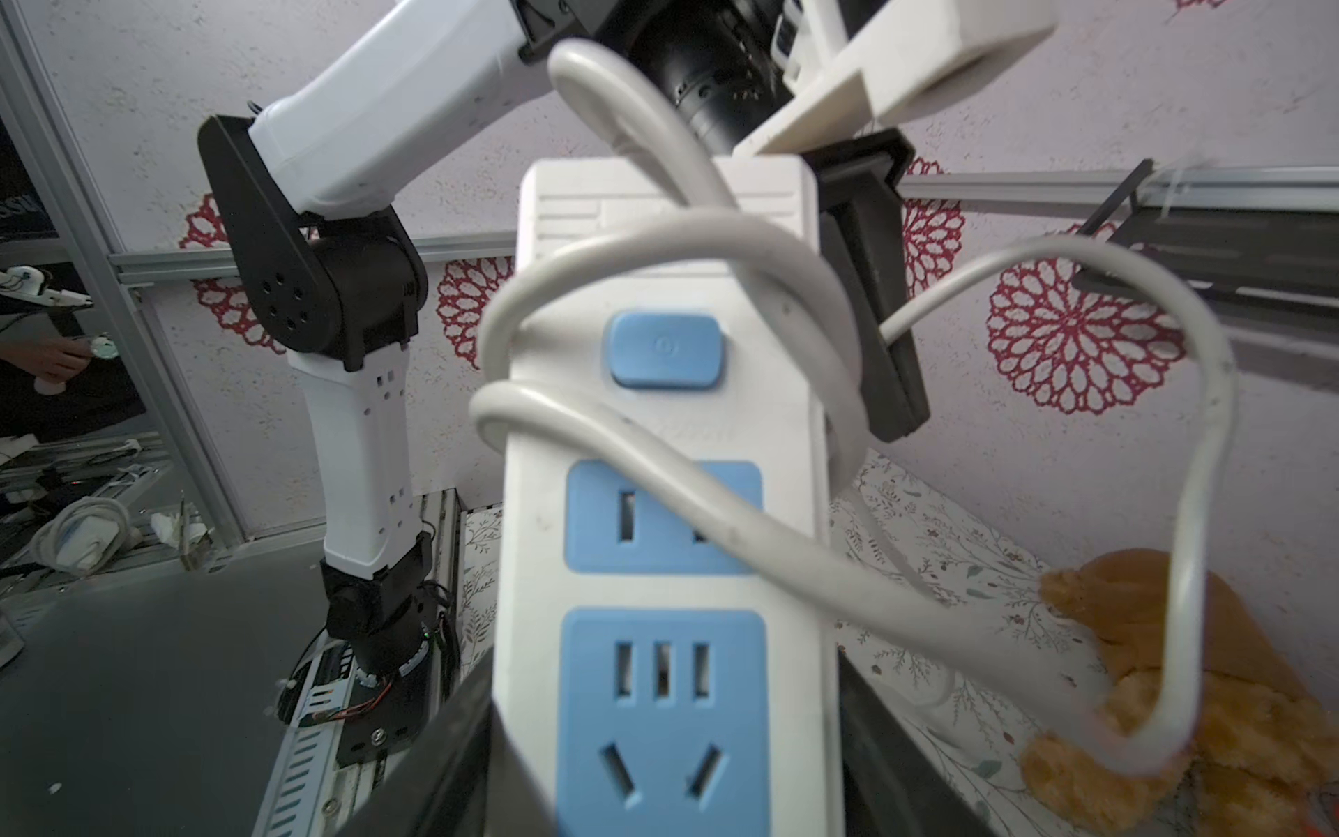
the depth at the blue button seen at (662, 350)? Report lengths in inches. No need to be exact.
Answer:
3
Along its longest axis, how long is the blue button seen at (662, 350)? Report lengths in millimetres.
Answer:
20
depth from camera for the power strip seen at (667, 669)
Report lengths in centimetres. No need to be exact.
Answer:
8
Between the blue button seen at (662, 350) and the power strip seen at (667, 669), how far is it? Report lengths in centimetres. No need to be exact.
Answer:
5
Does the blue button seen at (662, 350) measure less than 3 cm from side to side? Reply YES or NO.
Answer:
YES
